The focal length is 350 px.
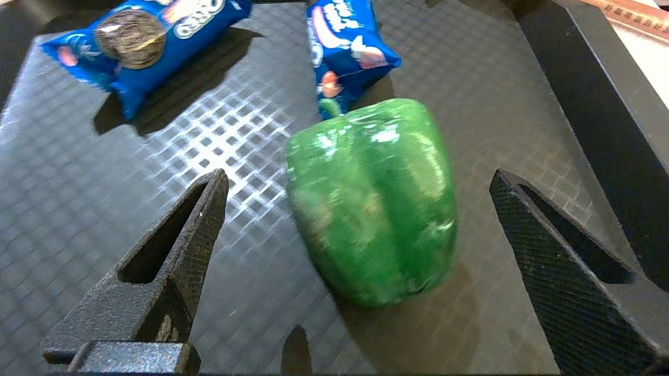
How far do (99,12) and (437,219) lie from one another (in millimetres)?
305

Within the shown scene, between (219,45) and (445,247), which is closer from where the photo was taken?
(445,247)

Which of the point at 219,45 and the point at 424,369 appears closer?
the point at 424,369

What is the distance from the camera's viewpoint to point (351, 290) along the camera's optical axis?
0.451 ft

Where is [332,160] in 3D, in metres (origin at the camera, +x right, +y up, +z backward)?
(-0.001, 0.011, -0.133)

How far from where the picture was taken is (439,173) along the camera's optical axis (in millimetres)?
130

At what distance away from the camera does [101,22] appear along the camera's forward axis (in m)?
0.201

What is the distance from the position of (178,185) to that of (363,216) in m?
0.126

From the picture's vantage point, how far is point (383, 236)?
0.424 feet

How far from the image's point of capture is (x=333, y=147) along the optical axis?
135mm

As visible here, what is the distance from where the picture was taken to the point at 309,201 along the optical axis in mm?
130

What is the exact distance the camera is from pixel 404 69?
245 mm

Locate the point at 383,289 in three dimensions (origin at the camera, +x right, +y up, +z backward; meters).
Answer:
(0.018, -0.038, -0.132)

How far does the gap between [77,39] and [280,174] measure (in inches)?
5.53

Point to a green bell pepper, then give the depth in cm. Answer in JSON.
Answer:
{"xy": [371, 201], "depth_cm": 12.9}

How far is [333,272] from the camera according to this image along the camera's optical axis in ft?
0.447

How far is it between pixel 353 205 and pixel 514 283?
0.358ft
